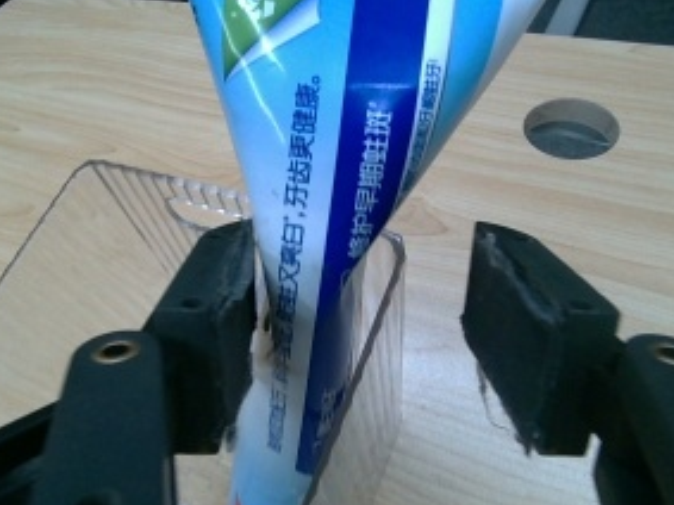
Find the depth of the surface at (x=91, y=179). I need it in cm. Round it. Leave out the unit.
16
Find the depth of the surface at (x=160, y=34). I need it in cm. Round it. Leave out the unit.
42
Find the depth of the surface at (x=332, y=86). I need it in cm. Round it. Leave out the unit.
7
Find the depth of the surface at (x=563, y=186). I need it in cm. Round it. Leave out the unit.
27
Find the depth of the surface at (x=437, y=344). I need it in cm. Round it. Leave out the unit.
23
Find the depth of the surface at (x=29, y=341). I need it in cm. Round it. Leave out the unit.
16
